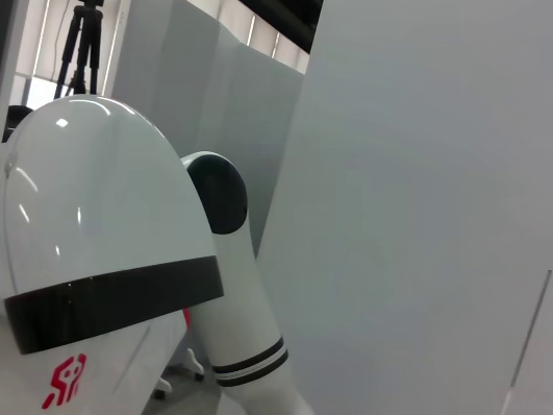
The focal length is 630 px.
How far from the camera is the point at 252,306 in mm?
548

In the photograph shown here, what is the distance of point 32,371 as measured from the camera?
1.003 ft

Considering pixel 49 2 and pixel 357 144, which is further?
pixel 49 2

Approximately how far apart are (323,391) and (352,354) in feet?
0.239

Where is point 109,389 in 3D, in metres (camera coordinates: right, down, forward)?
(-0.103, 0.113, 0.390)

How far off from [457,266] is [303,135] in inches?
10.95

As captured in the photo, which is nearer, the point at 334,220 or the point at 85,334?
the point at 85,334

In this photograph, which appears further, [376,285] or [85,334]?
[376,285]

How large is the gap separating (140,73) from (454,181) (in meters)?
1.431

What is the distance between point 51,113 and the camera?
285 millimetres

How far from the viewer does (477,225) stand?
815mm

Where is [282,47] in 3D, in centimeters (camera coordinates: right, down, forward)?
(6.1, -158.3, 629.9)

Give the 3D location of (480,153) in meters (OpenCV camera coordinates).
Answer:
(0.259, -0.068, 0.813)

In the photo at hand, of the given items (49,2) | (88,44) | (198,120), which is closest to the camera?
(88,44)

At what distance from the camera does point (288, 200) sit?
0.915m

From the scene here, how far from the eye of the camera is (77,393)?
34.4 cm

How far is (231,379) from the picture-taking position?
1.794 ft

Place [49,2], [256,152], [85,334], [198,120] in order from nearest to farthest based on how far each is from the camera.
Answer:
[85,334]
[198,120]
[256,152]
[49,2]

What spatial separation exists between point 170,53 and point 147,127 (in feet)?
6.327

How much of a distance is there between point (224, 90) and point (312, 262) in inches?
70.40

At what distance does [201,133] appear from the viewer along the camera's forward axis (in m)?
2.482

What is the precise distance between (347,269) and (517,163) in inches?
10.23

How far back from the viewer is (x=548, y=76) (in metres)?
0.782
